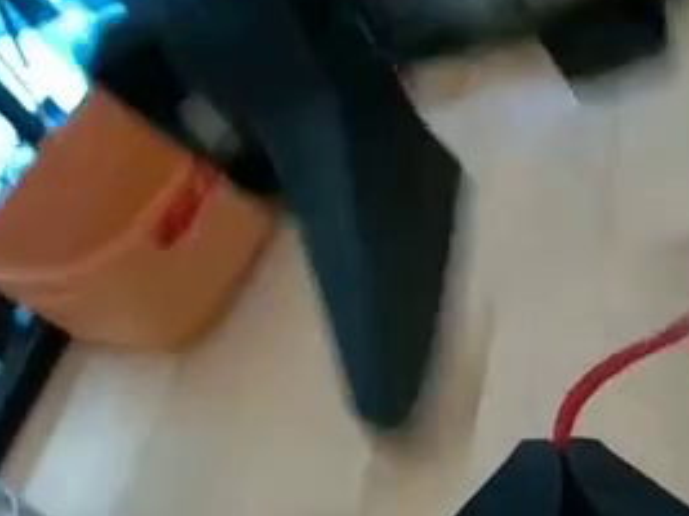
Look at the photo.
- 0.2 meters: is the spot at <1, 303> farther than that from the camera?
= yes
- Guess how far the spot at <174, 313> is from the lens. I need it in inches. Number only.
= 17.7
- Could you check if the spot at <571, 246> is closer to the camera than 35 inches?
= yes
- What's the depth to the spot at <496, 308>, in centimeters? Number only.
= 36.5
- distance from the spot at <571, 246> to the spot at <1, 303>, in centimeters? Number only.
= 36.0
